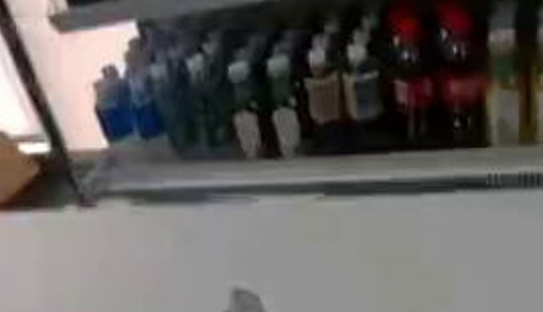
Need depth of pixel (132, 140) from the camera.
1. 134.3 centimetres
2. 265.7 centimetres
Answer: 1
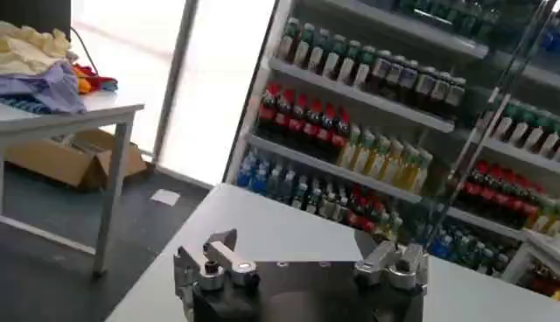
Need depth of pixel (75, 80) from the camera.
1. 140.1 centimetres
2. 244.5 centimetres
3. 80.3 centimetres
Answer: 3
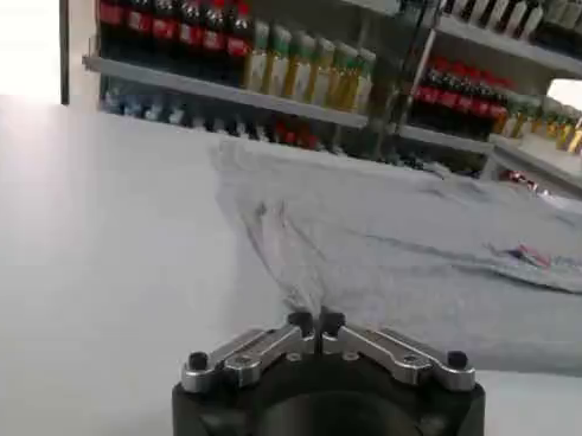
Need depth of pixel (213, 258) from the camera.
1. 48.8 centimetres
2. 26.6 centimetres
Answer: 2
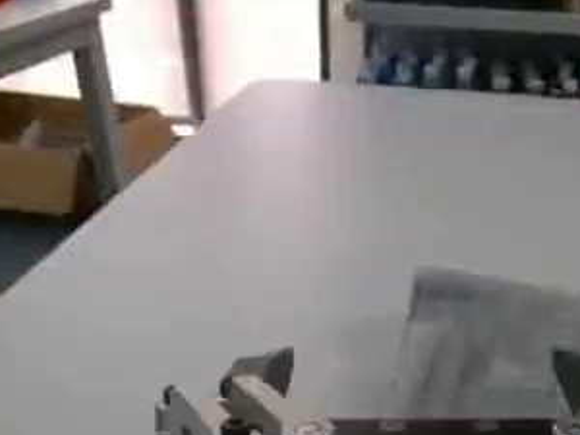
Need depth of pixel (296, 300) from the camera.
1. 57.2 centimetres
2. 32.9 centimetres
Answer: 2
